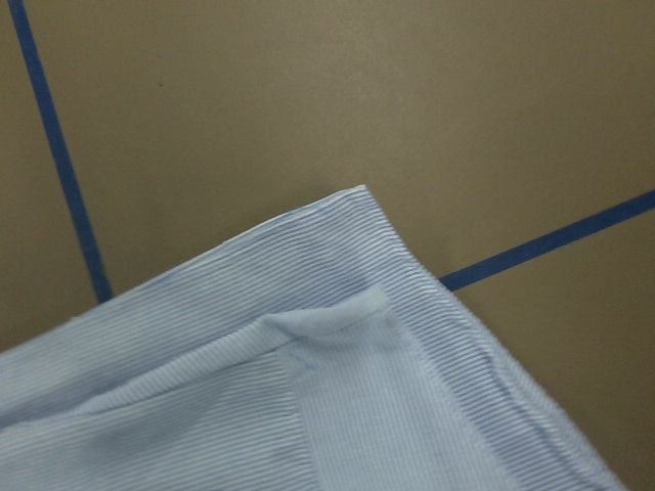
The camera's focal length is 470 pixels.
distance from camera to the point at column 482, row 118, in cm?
about 28.5 centimetres
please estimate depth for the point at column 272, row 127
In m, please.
about 0.290 metres
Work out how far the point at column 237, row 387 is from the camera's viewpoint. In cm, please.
about 24.9 centimetres
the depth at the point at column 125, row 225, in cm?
about 28.1 centimetres
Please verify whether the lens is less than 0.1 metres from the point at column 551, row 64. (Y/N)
N
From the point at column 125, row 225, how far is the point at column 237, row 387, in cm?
about 11.7 centimetres
